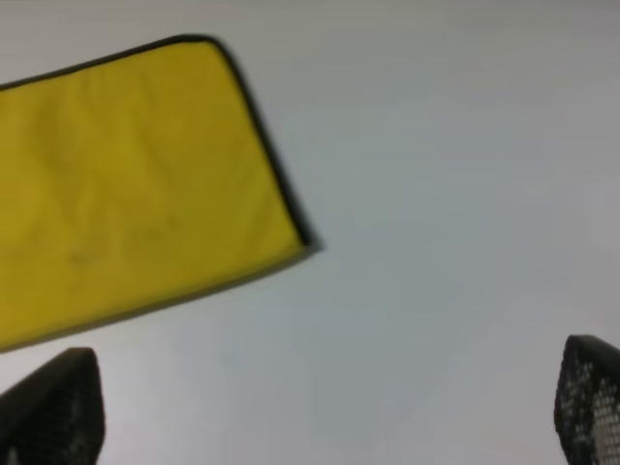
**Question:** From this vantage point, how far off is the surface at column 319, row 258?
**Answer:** 46.5cm

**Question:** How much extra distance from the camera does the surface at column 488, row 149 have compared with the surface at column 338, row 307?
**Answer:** 6.9cm

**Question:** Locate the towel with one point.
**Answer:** column 137, row 185

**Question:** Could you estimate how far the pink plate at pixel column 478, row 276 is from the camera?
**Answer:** I'd need a view that shows the pink plate, and this one doesn't.

